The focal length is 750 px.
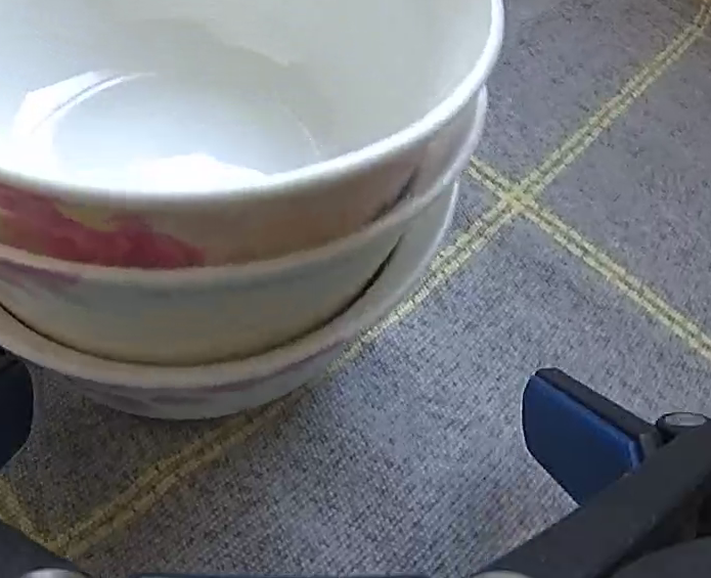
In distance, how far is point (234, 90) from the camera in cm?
15.2

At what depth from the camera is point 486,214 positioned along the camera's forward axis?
0.676 ft

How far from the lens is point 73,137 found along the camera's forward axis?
0.144m

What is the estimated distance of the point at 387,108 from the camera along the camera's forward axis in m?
0.137

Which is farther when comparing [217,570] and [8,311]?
[217,570]

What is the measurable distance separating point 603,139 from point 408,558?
5.68 inches

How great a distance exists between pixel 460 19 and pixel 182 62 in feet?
0.210

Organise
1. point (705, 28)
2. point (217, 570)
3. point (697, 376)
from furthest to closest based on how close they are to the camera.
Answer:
point (705, 28), point (697, 376), point (217, 570)

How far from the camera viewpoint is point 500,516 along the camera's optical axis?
158 millimetres

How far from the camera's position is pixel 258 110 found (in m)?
0.151

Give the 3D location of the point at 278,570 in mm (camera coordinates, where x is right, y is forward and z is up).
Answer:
(-14, 146, -57)

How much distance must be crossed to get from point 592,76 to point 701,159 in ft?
0.156

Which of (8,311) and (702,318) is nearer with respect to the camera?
(8,311)

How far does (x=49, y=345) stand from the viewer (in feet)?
0.362

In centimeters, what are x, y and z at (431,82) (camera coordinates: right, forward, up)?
(1.3, 12.6, 3.5)

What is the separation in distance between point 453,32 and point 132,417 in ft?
0.337

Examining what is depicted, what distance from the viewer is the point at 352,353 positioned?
0.177 meters

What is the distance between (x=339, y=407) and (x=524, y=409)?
0.156ft

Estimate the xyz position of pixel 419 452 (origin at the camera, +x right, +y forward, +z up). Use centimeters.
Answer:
(1.4, 16.4, -3.6)

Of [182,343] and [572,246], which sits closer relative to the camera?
[182,343]

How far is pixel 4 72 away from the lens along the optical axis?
0.136m

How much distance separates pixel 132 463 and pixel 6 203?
8.6 centimetres

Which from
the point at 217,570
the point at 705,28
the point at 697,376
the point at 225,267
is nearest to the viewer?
the point at 225,267
